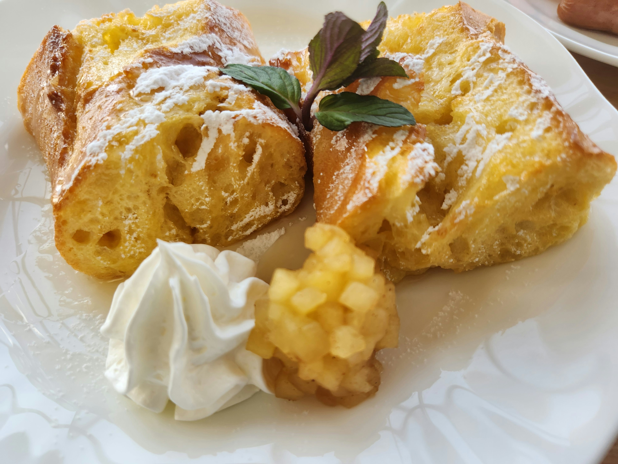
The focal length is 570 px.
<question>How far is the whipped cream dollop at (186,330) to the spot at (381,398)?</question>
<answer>2.2 inches</answer>
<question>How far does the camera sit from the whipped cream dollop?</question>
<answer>6.0 inches</answer>
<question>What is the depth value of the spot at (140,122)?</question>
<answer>6.6 inches</answer>
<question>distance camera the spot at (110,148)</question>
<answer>6.4 inches</answer>
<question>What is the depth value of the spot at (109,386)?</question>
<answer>6.4 inches</answer>
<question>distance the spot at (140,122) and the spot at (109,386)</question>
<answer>3.0 inches</answer>
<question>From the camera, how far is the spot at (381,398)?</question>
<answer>6.1 inches</answer>
